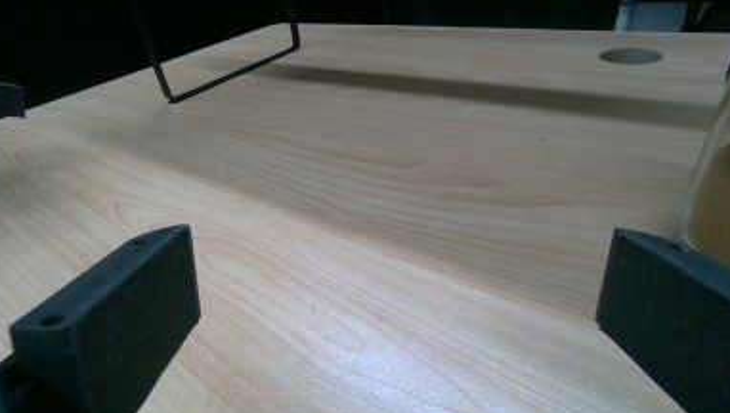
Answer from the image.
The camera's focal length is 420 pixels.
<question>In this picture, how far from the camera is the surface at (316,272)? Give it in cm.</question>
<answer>24</answer>
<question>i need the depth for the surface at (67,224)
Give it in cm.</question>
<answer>31</answer>
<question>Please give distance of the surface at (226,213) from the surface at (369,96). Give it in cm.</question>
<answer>24</answer>
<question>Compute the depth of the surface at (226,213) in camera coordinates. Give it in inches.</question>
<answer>12</answer>
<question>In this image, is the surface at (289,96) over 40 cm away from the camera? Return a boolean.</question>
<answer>True</answer>
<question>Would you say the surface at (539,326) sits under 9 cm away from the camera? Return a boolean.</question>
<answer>False</answer>
